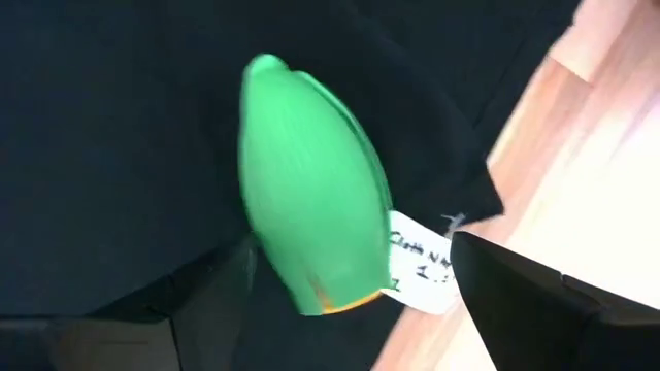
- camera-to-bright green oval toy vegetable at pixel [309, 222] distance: 10.9cm
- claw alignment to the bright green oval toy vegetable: 1.6cm to the left; 0.7cm up
